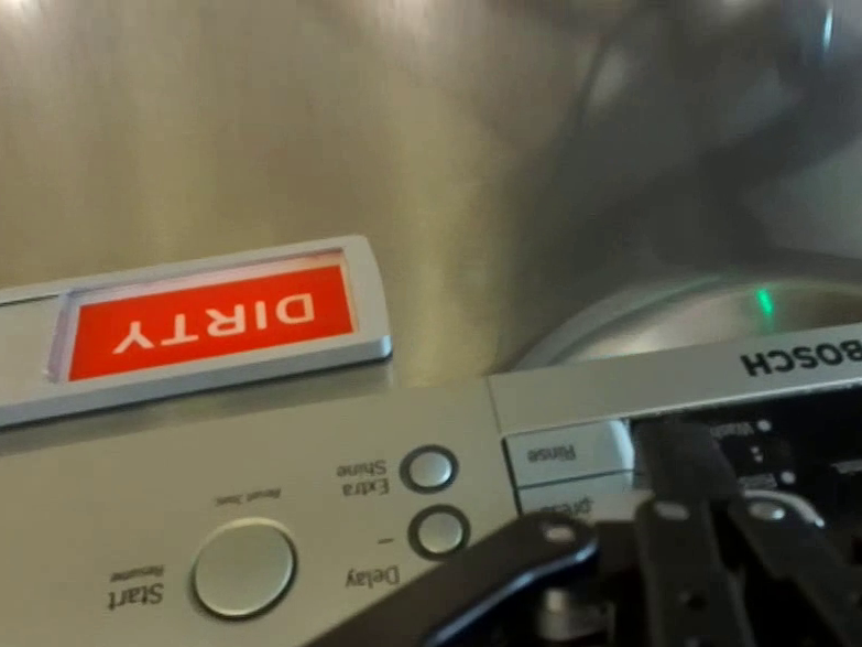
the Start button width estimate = 22 millimeters.
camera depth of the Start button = 170 millimeters.
